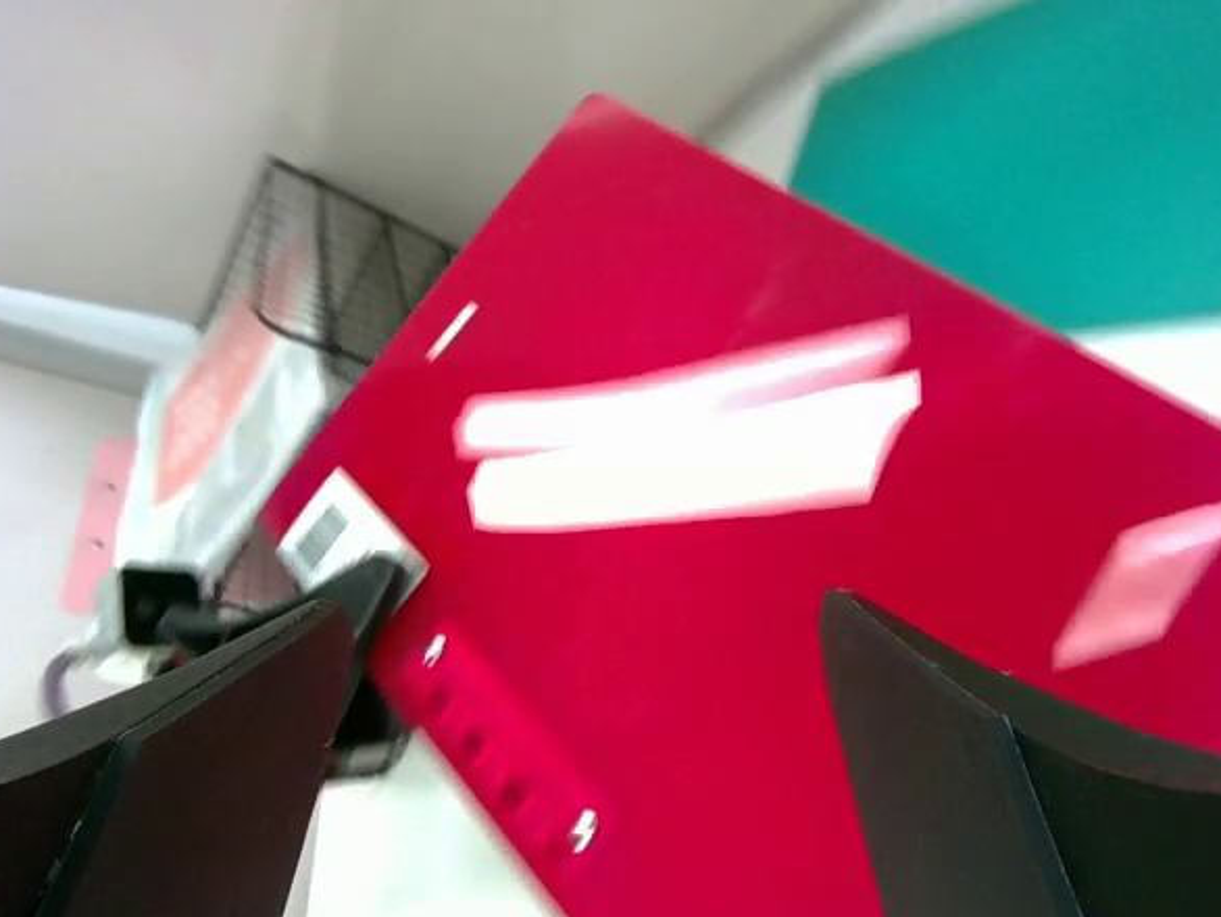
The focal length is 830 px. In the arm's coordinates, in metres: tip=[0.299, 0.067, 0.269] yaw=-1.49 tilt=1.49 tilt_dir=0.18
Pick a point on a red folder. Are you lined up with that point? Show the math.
Red folder: at (680, 407)
Where the gripper would land if lowered vertically: (1139, 791)
Error right in the picture: about -0.047 m
Error up in the picture: about 0.116 m
Picture right, in the arm's axes = (cos(yaw), sin(yaw)) = (cos(-1.49), sin(-1.49)) = (0.081, -0.997)
Picture up, in the arm's axes = (-sin(yaw), cos(yaw)) = (0.997, 0.081)
Move = error right * picture right + error up * picture up = -0.047 * (0.081, -0.997) + 0.116 * (0.997, 0.081) = (0.112, 0.056) m
New position = tip + move = (0.299, 0.067) + (0.112, 0.056) = (0.411, 0.123) m
Length of the move = sqrt(0.112^2 + 0.056^2) = 0.125 m
Lined up (within 0.02 m)? 0.125 >= 0.02, so no
